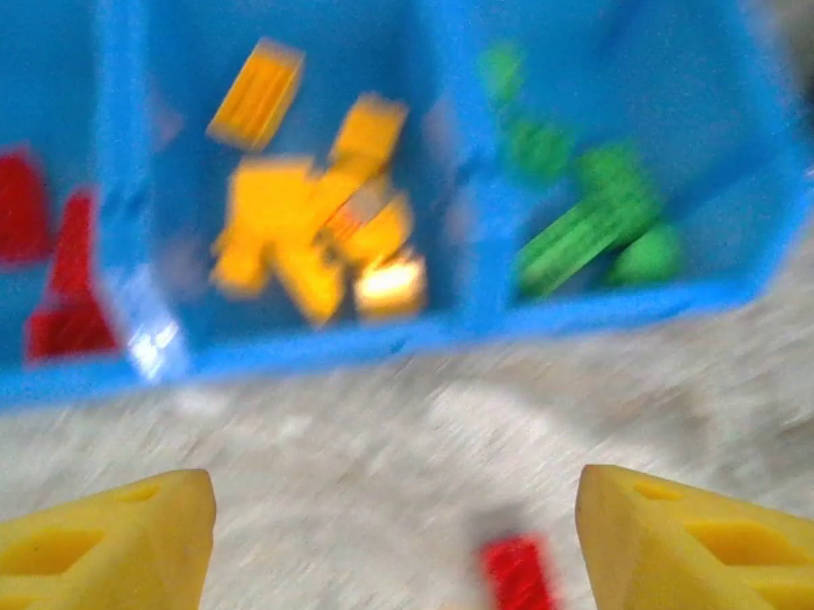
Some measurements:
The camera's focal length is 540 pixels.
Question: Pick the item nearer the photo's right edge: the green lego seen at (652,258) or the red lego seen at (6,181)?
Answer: the green lego

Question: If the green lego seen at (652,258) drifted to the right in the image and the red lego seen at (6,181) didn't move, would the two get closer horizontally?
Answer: no

